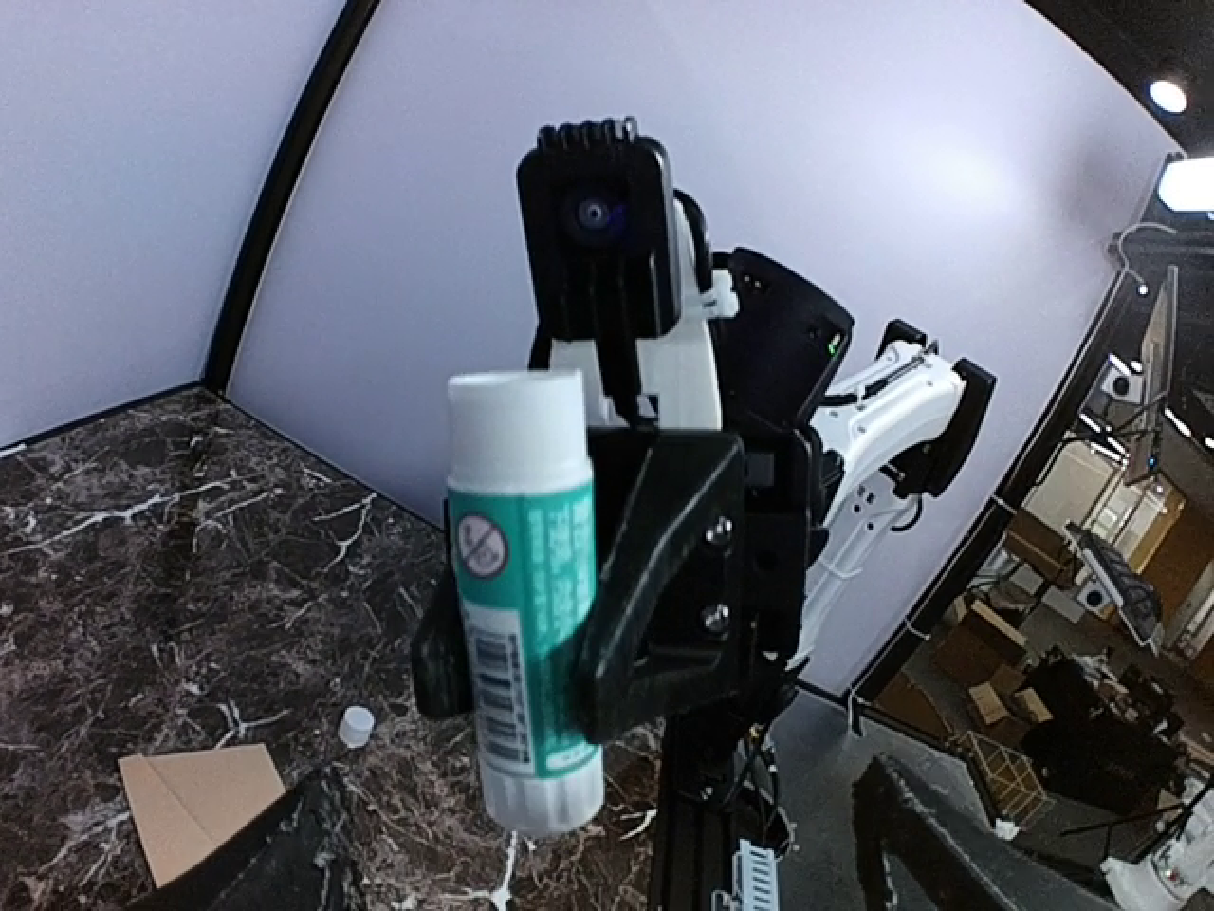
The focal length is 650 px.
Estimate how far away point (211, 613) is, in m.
0.468
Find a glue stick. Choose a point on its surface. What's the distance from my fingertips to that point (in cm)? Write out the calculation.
Where the fingertips would meet: at (607, 804), depth ~ 9.2 cm
Glue stick: at (526, 570), depth ~ 9.4 cm
Ahead = object depth - fingertip depth = 9.4 - 9.2 = 0.2 cm
Right of the fingertips ~ -1.2 cm
Down from the fingertips ~ -3.8 cm
Straight-line distance = sqrt(ahead**2 + right**2 + down**2) = sqrt(0.2**2 + (-1.2)**2 + (-3.8)**2) = 4.0 cm
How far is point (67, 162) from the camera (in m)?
0.412
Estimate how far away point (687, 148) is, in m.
0.670
